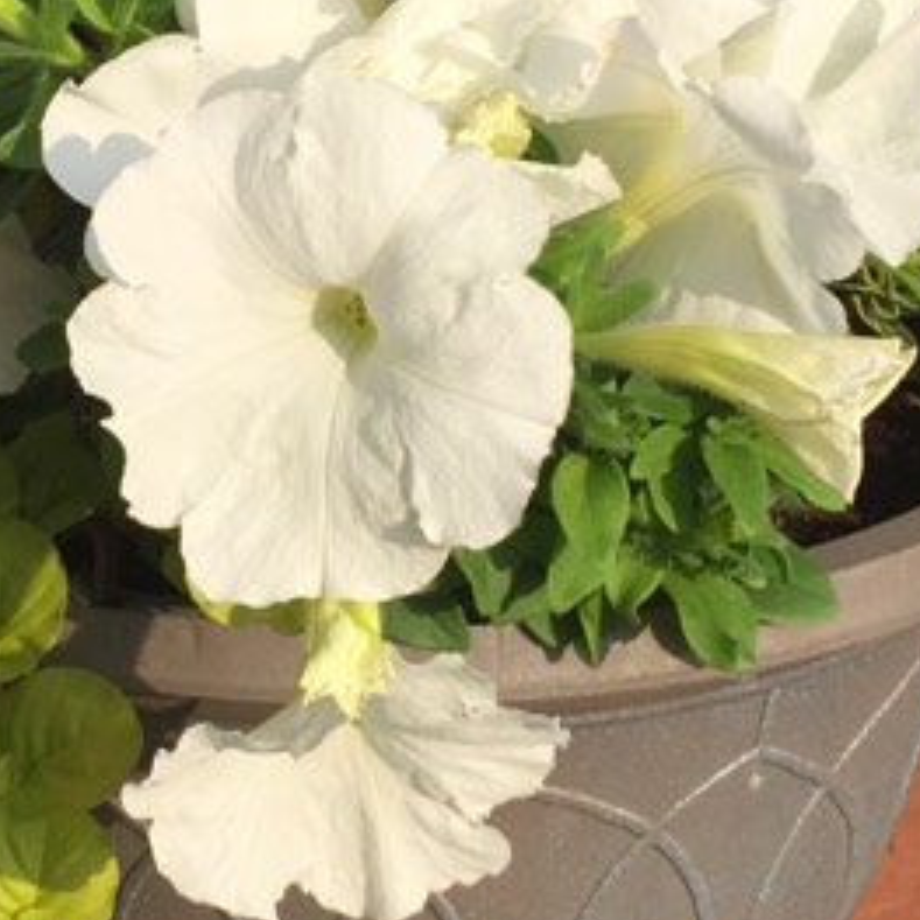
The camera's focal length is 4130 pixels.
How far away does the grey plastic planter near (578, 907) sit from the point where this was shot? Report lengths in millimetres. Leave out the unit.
911
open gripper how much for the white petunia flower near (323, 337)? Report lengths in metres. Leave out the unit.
0.099
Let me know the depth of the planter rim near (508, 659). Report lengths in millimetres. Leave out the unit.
849
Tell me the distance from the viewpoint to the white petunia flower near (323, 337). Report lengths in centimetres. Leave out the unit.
79.8
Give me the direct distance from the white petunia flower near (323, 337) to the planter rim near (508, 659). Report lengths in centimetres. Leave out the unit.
9.0
